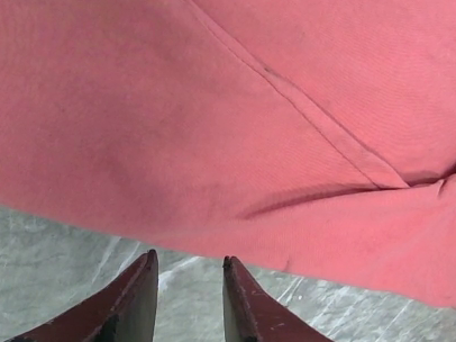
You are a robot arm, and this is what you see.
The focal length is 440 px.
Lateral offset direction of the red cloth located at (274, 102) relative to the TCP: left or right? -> Should be right.
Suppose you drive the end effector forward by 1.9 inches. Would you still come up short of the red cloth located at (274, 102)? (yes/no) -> Yes
